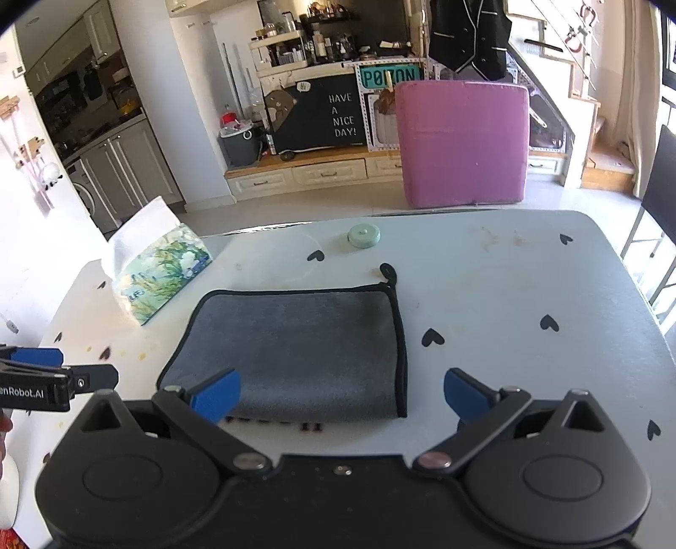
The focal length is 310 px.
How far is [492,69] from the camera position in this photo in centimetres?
126.3

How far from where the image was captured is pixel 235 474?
51 millimetres

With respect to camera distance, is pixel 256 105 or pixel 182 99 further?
pixel 256 105

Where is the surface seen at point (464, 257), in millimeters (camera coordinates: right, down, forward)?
(177, -52, 438)

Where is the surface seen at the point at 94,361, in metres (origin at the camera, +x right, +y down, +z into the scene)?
(-0.441, 0.121, 0.413)

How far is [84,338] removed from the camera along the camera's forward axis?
0.456 m

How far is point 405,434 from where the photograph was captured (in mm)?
291

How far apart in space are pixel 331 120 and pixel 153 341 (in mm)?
1777

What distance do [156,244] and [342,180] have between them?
1.708 metres

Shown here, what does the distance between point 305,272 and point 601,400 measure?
1.452ft

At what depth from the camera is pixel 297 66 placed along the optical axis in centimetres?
151.1

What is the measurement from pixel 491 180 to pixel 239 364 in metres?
1.753

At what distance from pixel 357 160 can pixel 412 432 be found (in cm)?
187.5

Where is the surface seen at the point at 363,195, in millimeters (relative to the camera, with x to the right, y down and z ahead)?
(118, -621, 1933)

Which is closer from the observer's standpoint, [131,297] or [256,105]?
[131,297]

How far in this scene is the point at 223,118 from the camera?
1.871 m

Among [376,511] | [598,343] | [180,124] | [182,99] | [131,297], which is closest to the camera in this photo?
[376,511]

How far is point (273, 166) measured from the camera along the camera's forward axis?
195.7 cm

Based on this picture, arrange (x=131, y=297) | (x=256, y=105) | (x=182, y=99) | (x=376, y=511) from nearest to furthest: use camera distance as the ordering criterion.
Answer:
(x=376, y=511) < (x=131, y=297) < (x=182, y=99) < (x=256, y=105)

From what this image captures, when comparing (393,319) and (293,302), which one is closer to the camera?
(393,319)

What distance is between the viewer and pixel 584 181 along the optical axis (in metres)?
1.706

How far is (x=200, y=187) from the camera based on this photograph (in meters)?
2.086

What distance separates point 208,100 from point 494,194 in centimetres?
197.0
